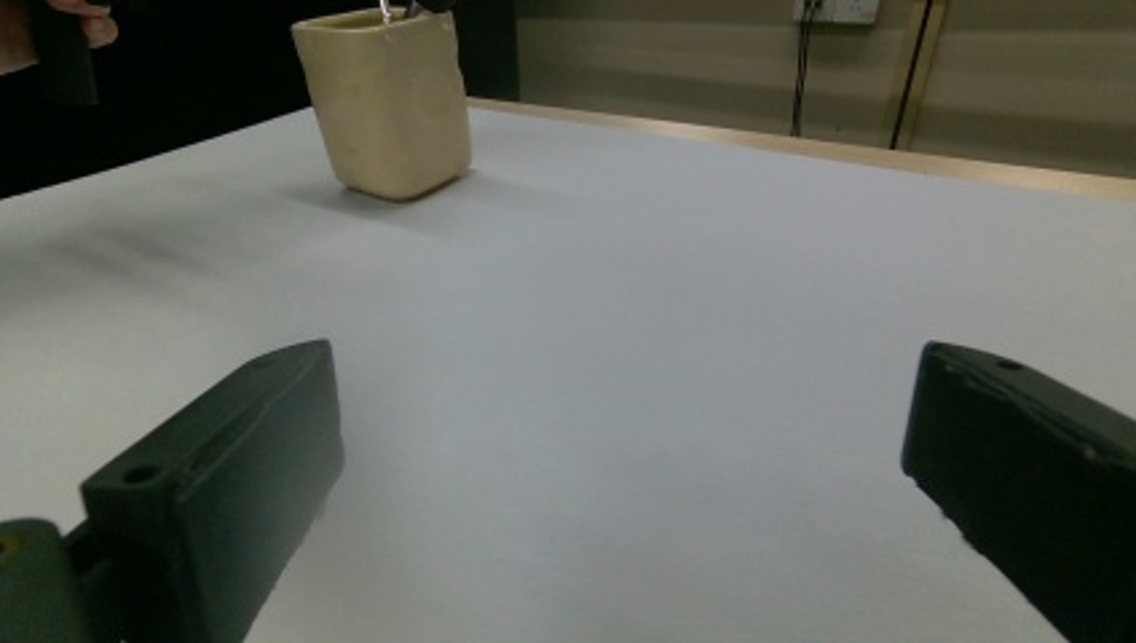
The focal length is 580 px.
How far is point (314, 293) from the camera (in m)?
0.30
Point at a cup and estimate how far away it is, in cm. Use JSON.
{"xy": [381, 68], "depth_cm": 34.3}
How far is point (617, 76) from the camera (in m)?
1.56
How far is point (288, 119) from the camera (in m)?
0.60
